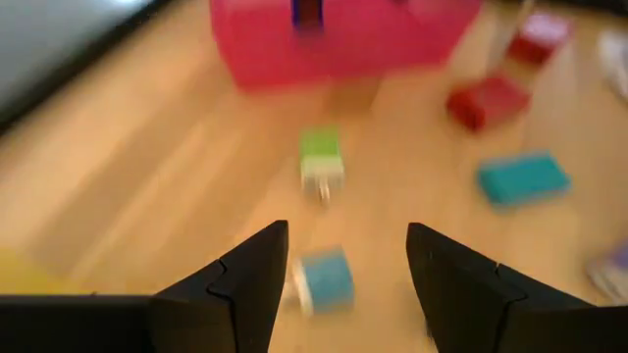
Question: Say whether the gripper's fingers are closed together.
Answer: No, they are apart.

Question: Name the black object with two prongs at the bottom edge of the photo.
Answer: A robot gripper

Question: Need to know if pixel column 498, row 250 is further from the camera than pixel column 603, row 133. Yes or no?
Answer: no

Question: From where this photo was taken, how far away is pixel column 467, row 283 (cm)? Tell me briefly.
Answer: It's roughly 7.0 centimetres from the lens.

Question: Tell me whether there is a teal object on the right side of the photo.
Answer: Yes, there is a teal object on the right side.

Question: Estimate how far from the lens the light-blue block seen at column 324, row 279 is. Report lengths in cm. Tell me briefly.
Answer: Estimated at 19.4 centimetres.

